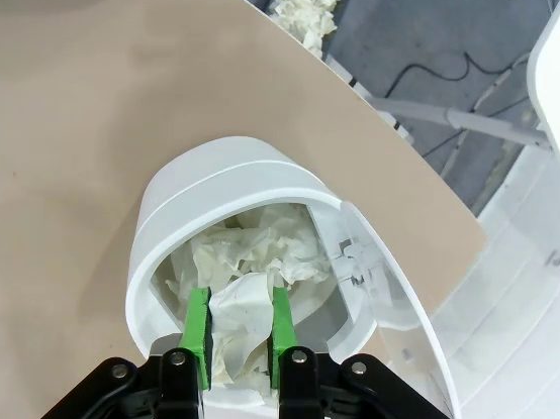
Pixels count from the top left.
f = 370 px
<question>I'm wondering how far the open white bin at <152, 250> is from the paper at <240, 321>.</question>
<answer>4.9 centimetres</answer>
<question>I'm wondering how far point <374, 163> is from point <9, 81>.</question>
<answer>31.2 centimetres</answer>
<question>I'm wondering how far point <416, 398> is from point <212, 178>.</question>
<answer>14.2 centimetres</answer>
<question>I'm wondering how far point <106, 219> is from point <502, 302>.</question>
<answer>141.8 centimetres</answer>
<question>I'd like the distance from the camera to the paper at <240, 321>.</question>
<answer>14.7 centimetres</answer>
